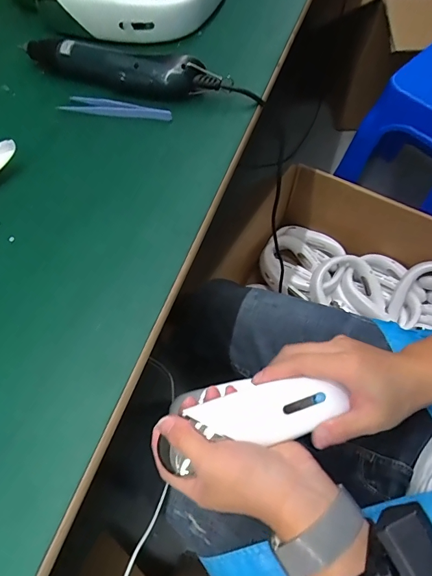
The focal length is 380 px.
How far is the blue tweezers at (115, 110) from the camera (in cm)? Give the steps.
Opposite edges: (58, 106), (172, 118)
Actual size across the line of sight ~ 12.4 cm
Size in pixels = sqrt((172 - 58)**2 + (118 - 106)**2) = 115 px
Depth = focal length * actual size / size in pixels = 380 * 12.4 / 115 = 41.0 cm
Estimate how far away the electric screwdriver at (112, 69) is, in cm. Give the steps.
Opposite edges: (30, 57), (221, 84)
Actual size across the line of sight ~ 21.3 cm
Size in pixels = sqrt((221 - 30)**2 + (84 - 57)**2) = 193 px
Depth = focal length * actual size / size in pixels = 380 * 21.3 / 193 = 41.9 cm
